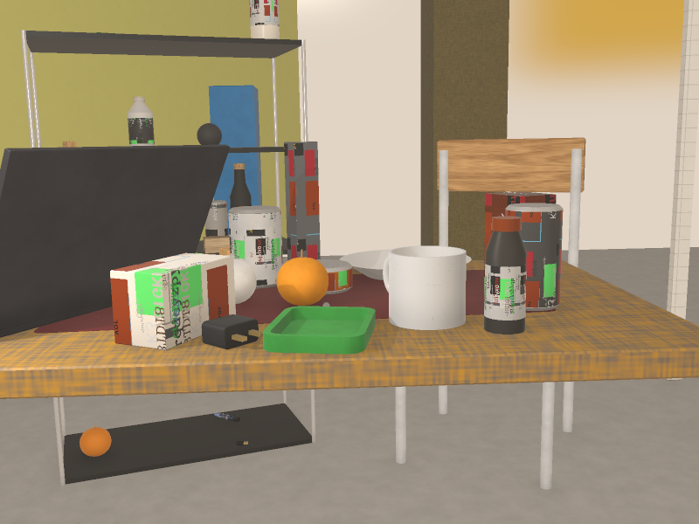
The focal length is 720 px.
depth at the can @ (258, 240): 989 mm
the box @ (170, 299) camera depth: 710 mm
point (92, 404) minus the charger @ (231, 331) depth: 1689 mm
depth of the bottle @ (505, 278): 737 mm
point (470, 266) camera range: 1149 mm
point (143, 223) z-depth: 880 mm
depth at point (128, 178): 816 mm
